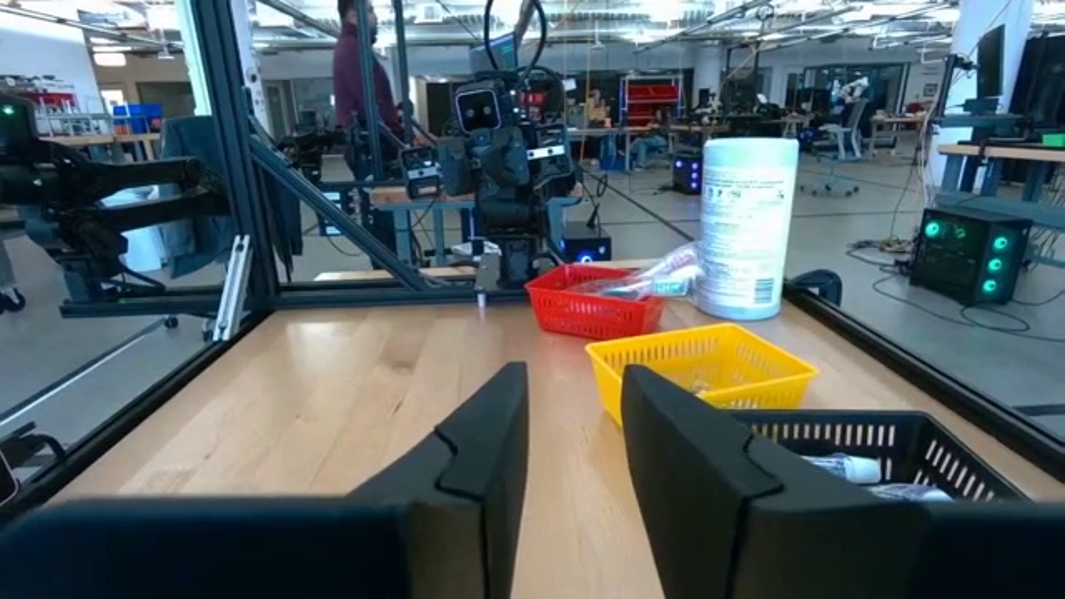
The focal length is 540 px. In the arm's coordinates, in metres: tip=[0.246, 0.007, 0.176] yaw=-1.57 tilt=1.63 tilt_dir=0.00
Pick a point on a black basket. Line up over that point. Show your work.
Black basket: pixel (982, 475)
Where the gripper would land: below the picture
Offset right in the picture ≈ 0.250 m
Offset up in the picture ≈ 0.173 m
Picture right, in the arm's axes = (cos(yaw), sin(yaw)) = (cos(-1.57), sin(-1.57)) = (0.001, -1.000)
Picture up, in the arm's axes = (-sin(yaw), cos(yaw)) = (1.000, 0.001)
Move = offset right × picture right + offset up × picture up = 0.250 × (0.001, -1.000) + 0.173 × (1.000, 0.001) = (0.173, -0.250) m
New position = tip + move = (0.246, 0.007) + (0.173, -0.250) = (0.419, -0.243) m
Length of the move = √(0.173² + (-0.250)²) = 0.304 m
Lined up already (within 0.02 m)? 0.304 ≥ 0.02, so no
